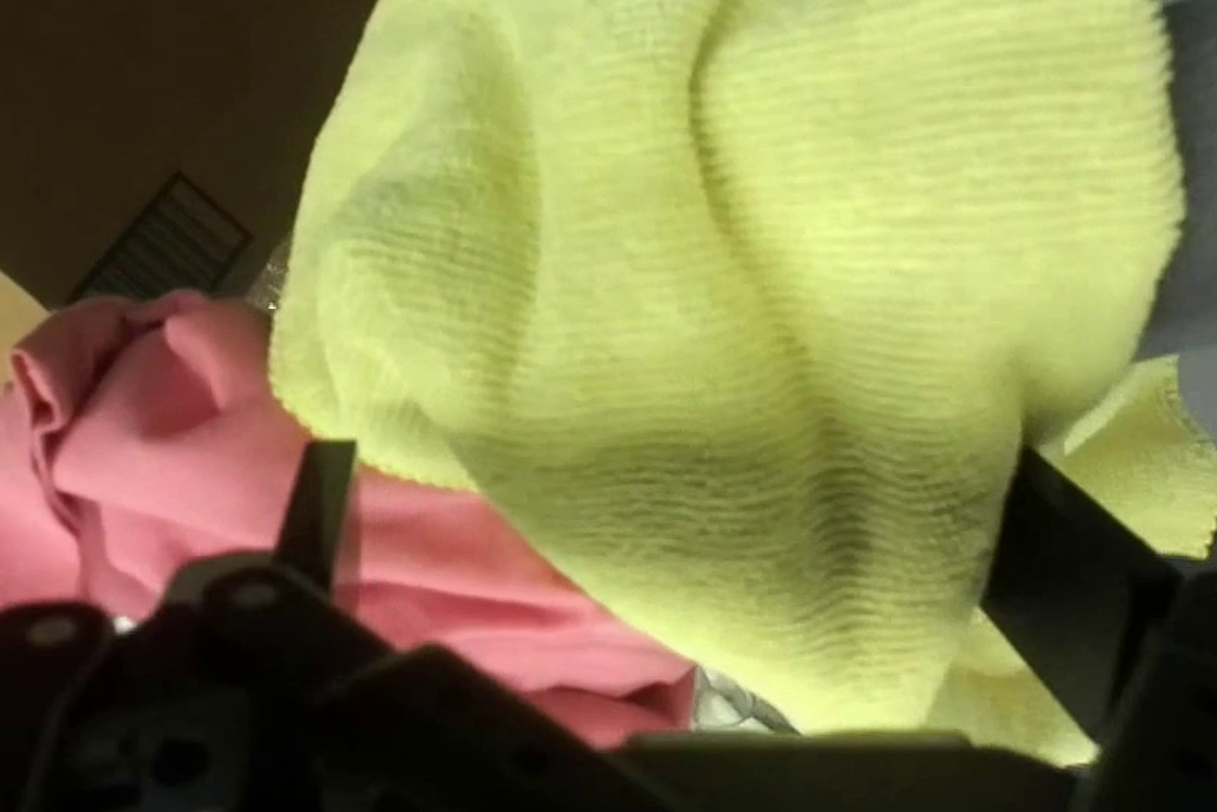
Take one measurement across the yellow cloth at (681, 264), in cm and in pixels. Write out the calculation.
Actual span ≈ 12.3 cm
Edges: (290, 264), (1166, 264)
Span in the image = 1166 - 290 = 876 px
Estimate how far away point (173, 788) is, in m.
0.113
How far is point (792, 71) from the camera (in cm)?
12.9
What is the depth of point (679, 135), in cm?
13.8
